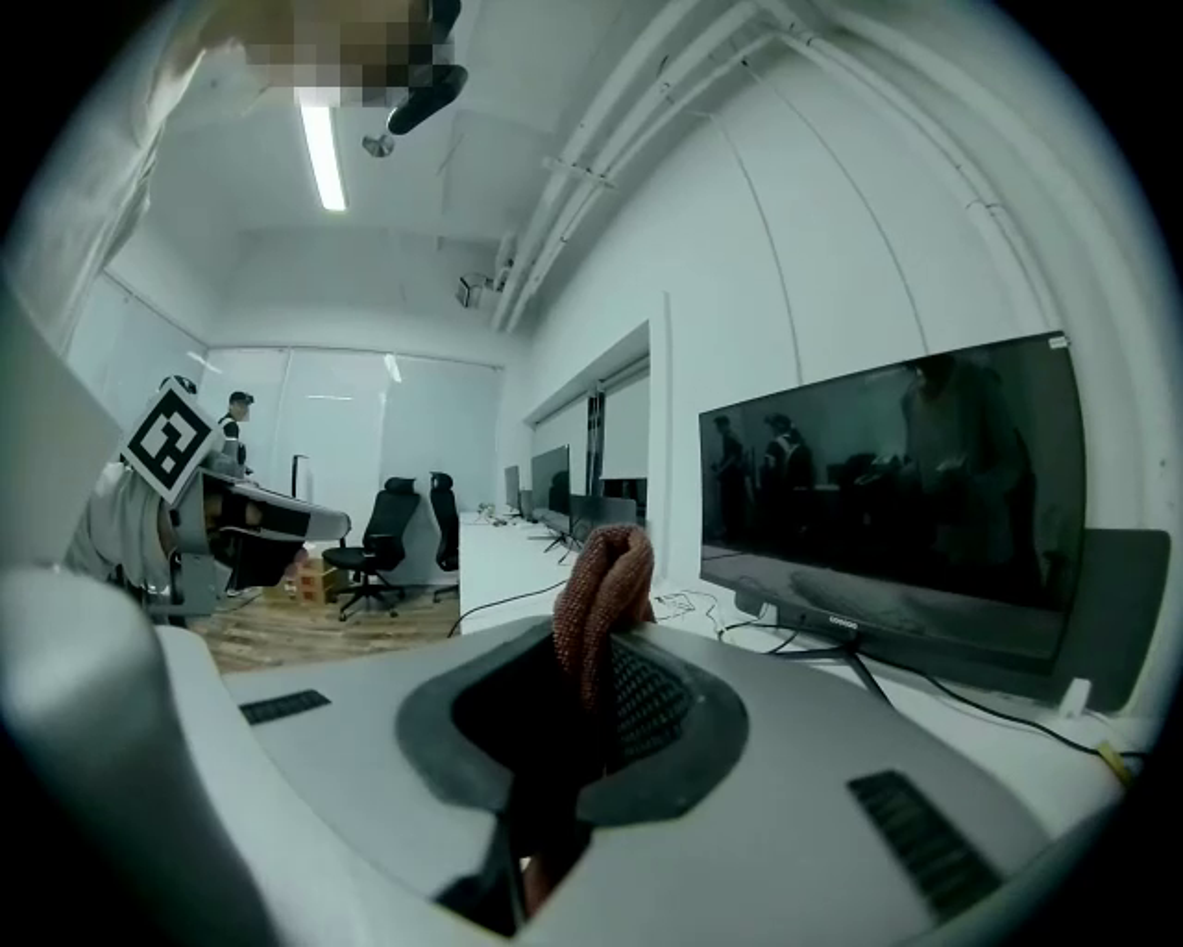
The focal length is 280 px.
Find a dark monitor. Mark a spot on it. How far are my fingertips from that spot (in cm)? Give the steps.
Where the fingertips would meet: pixel (568, 609), depth ≈ 10.7 cm
Dark monitor: pixel (548, 468), depth ≈ 134.6 cm
Forward = object depth − fingertip depth = 134.6 − 10.7 = 123.9 cm
Right of the fingertips ≈ -17.4 cm
Down from the fingertips ≈ -10.1 cm
Total distance = √(forward² + right² + down²) = √(123.9² + (-17.4)² + (-10.1)²) = 125.5 cm
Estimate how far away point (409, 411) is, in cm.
246.9
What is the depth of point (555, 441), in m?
2.418
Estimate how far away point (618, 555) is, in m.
0.100
